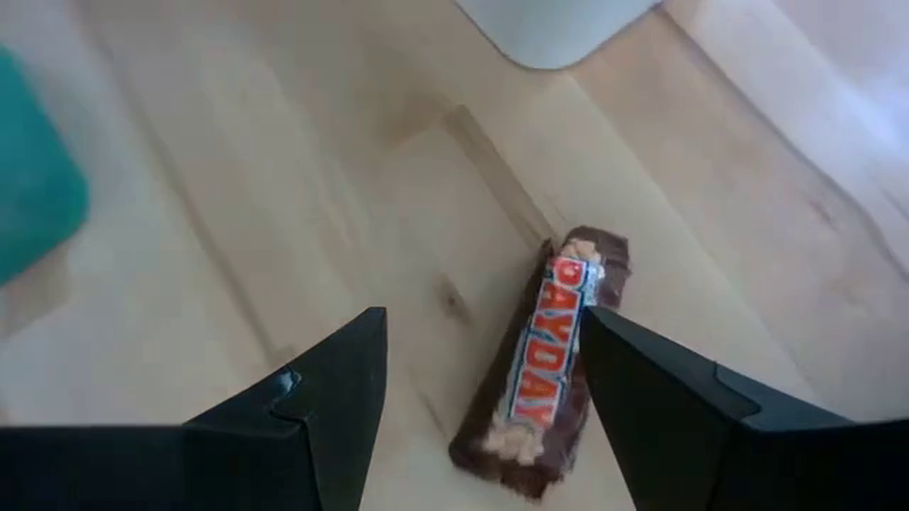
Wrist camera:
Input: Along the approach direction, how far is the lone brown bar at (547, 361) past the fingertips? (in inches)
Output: 1.1
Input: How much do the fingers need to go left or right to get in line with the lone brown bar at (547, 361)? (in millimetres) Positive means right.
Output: +19
